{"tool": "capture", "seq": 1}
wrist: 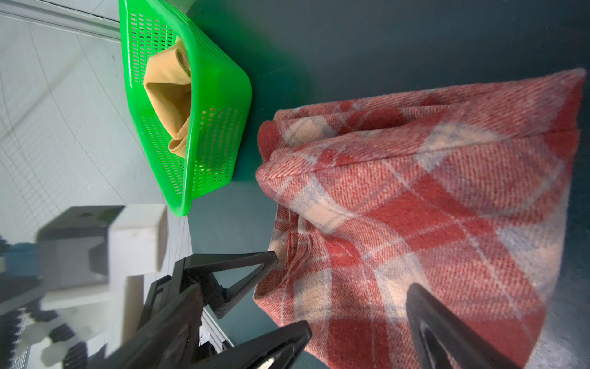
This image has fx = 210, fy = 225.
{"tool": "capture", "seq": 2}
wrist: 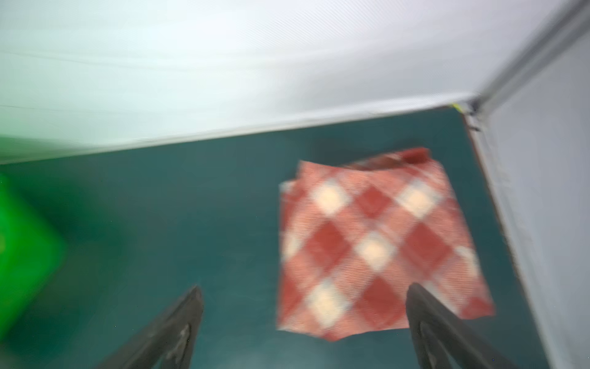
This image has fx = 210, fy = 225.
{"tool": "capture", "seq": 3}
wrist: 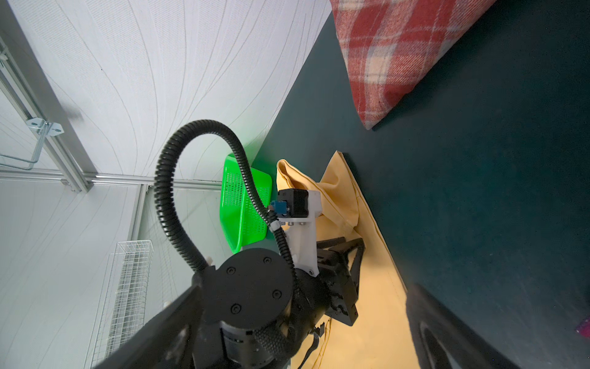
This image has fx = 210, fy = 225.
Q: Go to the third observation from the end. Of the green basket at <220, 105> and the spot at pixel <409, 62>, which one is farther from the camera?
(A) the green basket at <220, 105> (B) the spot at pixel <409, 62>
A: (A) the green basket at <220, 105>
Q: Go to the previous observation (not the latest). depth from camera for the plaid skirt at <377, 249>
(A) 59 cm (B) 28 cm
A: (B) 28 cm
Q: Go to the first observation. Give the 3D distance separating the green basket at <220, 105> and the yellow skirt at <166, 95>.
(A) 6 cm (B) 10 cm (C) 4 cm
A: (A) 6 cm
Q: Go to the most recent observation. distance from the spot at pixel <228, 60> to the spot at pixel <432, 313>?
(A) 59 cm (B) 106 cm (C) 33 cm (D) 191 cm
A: (A) 59 cm
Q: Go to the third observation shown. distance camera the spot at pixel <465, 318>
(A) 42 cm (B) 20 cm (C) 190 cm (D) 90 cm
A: (B) 20 cm
